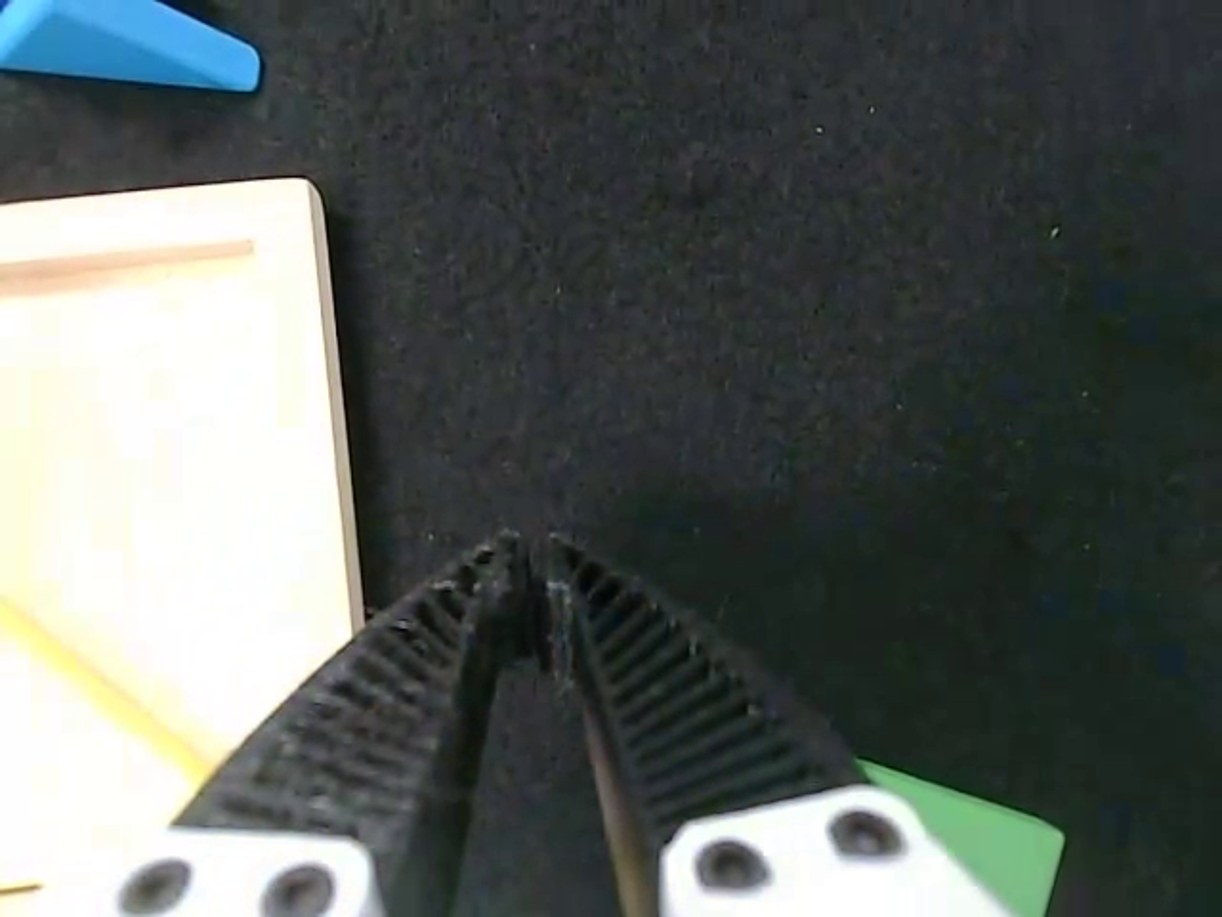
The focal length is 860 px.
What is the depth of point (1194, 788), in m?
0.15
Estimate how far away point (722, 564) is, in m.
0.15
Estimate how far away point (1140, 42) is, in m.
0.17
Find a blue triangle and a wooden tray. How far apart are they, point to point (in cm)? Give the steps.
Blue triangle: at (104, 39), depth ~ 14.1 cm
Wooden tray: at (180, 533), depth ~ 15.0 cm
Difference in the image plane ~ 8.2 cm
Depth difference = 15.0 - 14.1 = 0.9 cm
Distance = sqrt(difference in the image plane**2 + depth difference**2) = sqrt(8.2**2 + 0.9**2) = 8.2 cm
